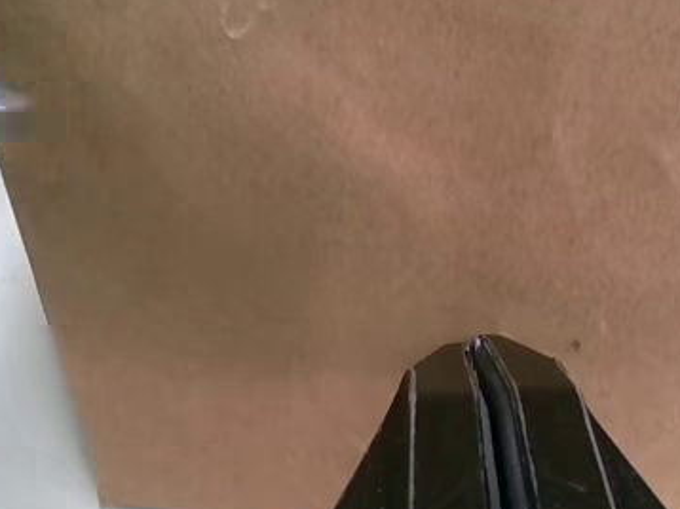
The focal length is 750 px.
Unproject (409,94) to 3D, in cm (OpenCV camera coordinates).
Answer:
(0.7, -1.7, 8.0)

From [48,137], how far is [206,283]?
0.03 meters

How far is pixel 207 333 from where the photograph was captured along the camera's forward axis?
10.3cm

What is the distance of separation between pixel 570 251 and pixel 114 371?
66 mm

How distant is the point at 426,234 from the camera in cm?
8.9

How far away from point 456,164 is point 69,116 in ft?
0.14

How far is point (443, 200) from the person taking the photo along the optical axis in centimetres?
8.6

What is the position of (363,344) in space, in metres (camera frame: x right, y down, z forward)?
(0.003, 0.012, 0.101)

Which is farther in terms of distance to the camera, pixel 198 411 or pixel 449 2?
pixel 198 411

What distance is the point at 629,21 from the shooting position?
0.07 meters

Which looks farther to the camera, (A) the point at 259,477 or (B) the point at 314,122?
(A) the point at 259,477

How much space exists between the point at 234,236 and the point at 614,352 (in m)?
0.05

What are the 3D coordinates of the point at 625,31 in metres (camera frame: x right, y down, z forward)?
(0.028, -0.022, 0.072)

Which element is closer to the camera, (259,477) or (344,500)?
(344,500)

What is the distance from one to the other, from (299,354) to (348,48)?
43 mm

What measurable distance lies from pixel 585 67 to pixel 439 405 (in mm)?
37

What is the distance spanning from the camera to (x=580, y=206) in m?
0.08

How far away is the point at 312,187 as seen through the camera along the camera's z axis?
88mm

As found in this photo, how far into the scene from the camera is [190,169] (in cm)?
8.9

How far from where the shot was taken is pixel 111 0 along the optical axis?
79 mm

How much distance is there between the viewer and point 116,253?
0.318 feet
